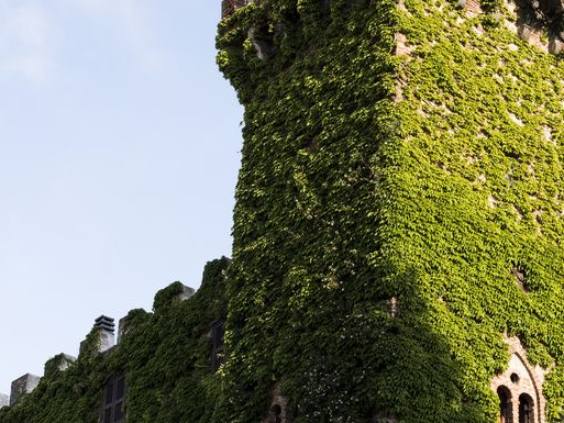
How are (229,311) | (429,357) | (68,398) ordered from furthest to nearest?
(68,398)
(229,311)
(429,357)

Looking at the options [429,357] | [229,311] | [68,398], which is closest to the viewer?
[429,357]

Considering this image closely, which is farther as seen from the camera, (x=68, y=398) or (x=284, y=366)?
(x=68, y=398)

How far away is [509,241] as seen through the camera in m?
23.5

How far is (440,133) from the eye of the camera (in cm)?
2411

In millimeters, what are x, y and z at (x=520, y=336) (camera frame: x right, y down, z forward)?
(4207, 2217, 22277)

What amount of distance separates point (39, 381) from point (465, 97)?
1496 cm

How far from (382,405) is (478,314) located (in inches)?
112

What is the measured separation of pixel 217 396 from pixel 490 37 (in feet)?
31.1

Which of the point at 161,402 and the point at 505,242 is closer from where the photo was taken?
the point at 505,242

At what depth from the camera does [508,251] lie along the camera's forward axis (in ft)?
76.5

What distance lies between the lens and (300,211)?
24.0m

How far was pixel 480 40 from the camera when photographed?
26.3 m

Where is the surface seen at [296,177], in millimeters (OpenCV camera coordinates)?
(276, -663, 24490)

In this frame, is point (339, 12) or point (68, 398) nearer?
point (339, 12)

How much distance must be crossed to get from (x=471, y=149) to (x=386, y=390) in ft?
20.5

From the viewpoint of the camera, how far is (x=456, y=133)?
2441 centimetres

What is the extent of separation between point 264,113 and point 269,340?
19.5 feet

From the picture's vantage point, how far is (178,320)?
28.4 metres

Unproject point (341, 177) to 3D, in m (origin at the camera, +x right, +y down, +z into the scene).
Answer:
(1.11, -0.64, 23.53)

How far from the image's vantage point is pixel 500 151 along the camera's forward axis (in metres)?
24.9

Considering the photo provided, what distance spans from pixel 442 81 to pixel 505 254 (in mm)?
3856

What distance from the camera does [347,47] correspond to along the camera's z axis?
1007 inches
